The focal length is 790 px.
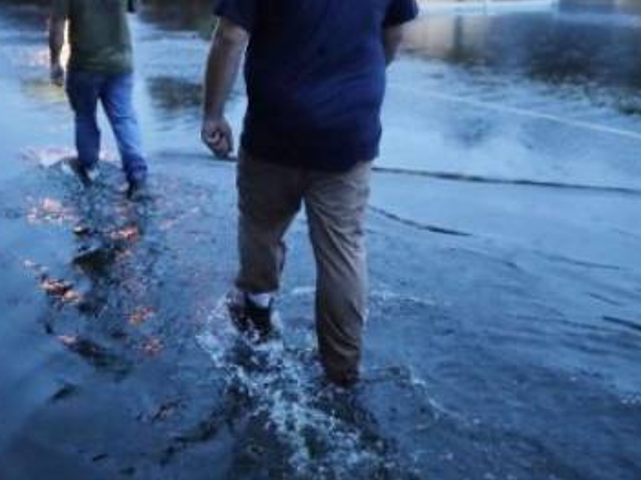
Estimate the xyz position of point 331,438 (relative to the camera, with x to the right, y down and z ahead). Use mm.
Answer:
(39, 741, 3000)

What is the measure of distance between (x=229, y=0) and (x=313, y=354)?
5.42ft

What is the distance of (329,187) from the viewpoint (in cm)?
311

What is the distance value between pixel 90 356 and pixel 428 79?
28.8 feet

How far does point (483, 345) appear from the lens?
3.76 m

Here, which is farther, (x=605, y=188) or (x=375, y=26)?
(x=605, y=188)

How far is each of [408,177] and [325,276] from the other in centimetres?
359

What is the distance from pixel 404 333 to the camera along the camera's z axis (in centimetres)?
387

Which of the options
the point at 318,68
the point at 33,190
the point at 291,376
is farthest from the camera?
the point at 33,190

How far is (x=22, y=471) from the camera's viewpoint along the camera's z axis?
280cm

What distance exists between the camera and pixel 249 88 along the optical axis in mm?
3056

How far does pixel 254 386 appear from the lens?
3.36 metres

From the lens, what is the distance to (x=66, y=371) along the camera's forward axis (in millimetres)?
3462

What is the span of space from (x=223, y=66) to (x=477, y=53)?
471 inches

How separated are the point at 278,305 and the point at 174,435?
1263 mm

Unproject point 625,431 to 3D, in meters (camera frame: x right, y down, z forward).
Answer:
(1.17, 0.73, 3.12)

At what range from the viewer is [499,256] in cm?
491

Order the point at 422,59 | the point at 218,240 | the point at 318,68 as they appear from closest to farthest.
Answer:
the point at 318,68, the point at 218,240, the point at 422,59

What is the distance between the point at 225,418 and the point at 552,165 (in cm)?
481

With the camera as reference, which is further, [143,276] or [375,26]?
[143,276]

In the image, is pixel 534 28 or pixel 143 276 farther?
pixel 534 28

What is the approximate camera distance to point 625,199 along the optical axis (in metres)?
6.07

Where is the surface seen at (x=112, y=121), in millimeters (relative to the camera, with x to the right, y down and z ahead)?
(-1634, -931, 6071)
